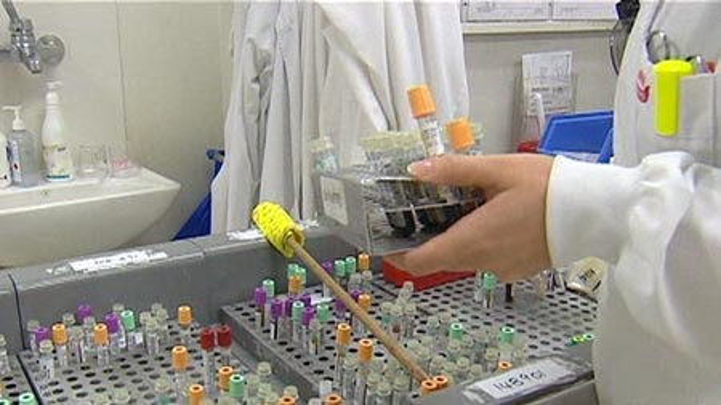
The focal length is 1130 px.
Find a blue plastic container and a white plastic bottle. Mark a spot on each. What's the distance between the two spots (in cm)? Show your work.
Blue plastic container: at (577, 135), depth ≈ 202.2 cm
White plastic bottle: at (55, 138), depth ≈ 232.6 cm
Difference in the image plane ≈ 101.5 cm
Depth difference = 232.6 − 202.2 = 30.4 cm
Straight-line distance = √(difference in the image plane² + depth difference²) = √(101.5² + 30.4²) = 106.0 cm
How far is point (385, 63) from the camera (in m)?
2.00
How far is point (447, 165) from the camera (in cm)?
116.7
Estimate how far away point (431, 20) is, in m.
2.05
